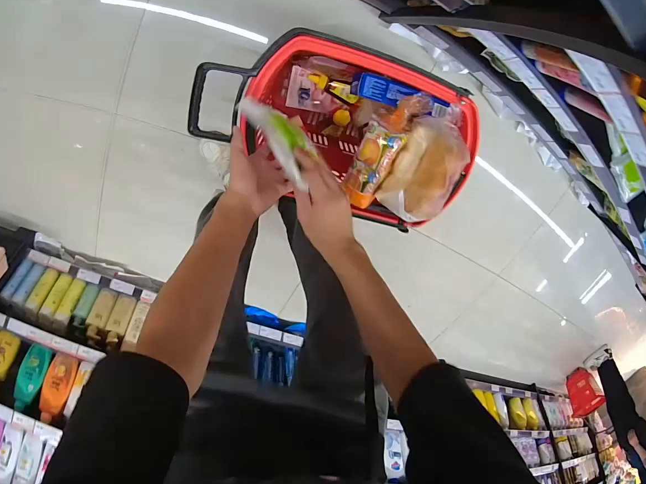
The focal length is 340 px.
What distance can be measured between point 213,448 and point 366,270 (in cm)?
33.1

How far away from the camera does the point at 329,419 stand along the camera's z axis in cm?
47.1

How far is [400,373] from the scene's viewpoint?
0.414 m

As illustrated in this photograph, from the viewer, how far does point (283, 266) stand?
150.8cm

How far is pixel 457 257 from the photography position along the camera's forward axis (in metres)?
1.451

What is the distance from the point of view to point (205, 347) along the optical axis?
34.8cm

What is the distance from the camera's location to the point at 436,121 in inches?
23.19

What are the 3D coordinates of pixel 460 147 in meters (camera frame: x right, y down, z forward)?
(0.261, -0.178, 0.589)

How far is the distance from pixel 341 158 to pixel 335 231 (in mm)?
497

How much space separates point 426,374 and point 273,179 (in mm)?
359

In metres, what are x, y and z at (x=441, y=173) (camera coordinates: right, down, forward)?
(0.218, -0.127, 0.593)

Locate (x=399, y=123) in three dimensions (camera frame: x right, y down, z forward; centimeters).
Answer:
(14.4, -21.4, 58.8)

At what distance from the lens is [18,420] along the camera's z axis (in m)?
0.524

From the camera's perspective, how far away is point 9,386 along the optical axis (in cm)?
64.2

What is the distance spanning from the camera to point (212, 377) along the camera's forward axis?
0.468 m

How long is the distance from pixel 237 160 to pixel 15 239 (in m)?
1.075
